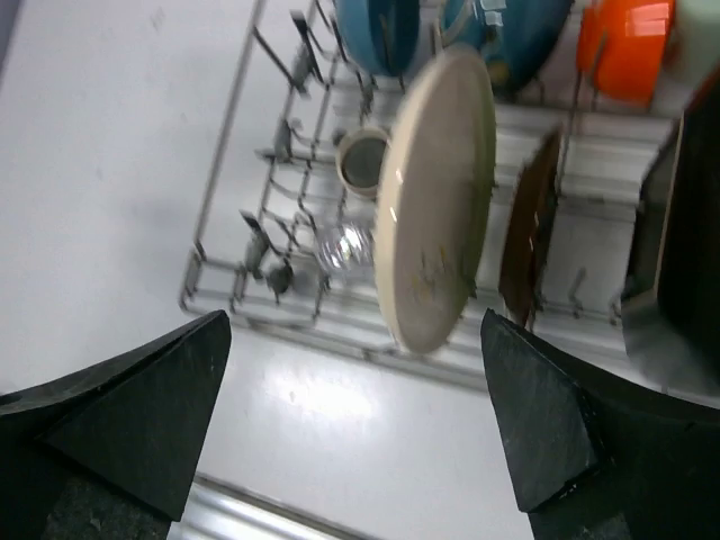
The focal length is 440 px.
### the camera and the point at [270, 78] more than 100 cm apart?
no

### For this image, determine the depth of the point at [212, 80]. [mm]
about 548 mm

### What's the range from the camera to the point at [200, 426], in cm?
about 12.6 cm

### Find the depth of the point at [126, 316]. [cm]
about 53.7 cm

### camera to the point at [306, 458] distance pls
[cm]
about 46.4 cm

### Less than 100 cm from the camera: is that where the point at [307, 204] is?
yes

